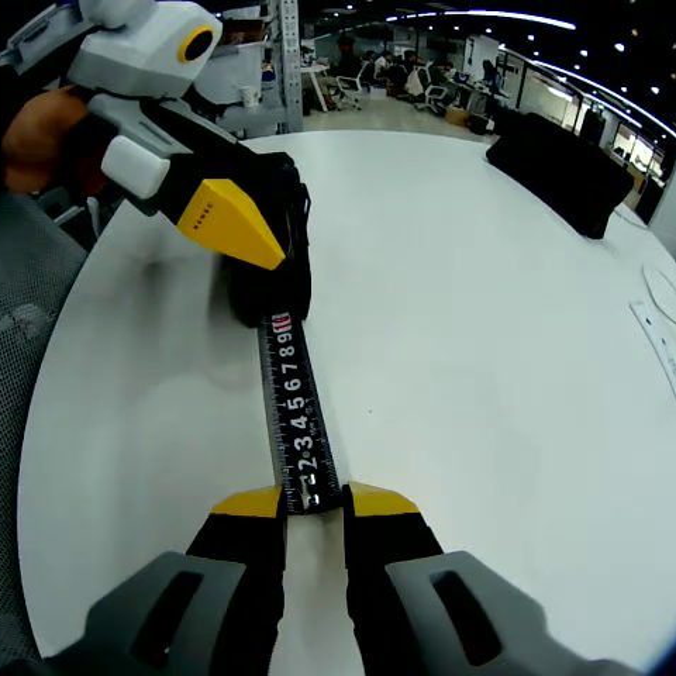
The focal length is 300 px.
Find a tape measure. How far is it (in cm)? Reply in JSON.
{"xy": [302, 458], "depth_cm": 11.7}
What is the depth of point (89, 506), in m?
0.114
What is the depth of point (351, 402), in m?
0.145
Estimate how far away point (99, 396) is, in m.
0.153
